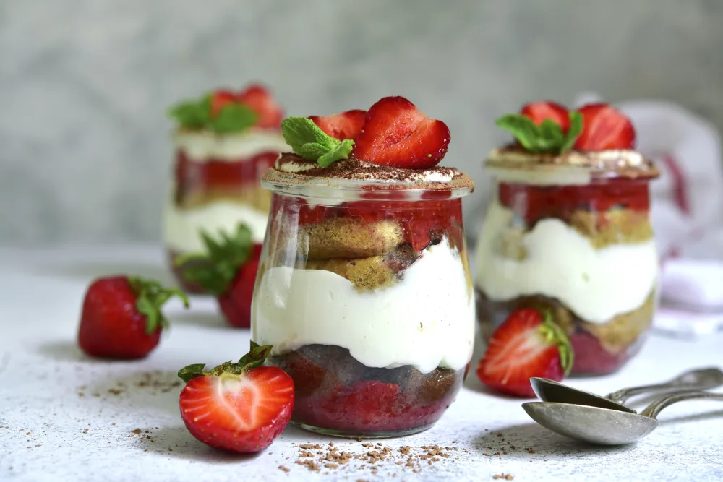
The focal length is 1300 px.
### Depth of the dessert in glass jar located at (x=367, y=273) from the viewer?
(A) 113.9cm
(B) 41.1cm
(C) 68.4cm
(B) 41.1cm

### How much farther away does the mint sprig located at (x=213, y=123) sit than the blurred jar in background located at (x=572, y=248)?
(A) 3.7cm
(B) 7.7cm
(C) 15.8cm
(C) 15.8cm

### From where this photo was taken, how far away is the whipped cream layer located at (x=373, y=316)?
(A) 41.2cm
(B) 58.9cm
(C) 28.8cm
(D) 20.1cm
(A) 41.2cm

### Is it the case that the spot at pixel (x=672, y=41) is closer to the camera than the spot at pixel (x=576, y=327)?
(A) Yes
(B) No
(B) No

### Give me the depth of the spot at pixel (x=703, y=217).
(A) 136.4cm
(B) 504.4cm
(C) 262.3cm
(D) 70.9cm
(D) 70.9cm

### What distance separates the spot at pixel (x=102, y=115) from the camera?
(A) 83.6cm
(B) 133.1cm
(A) 83.6cm

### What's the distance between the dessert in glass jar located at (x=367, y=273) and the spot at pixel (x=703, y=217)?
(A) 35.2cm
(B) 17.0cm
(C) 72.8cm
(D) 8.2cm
(A) 35.2cm

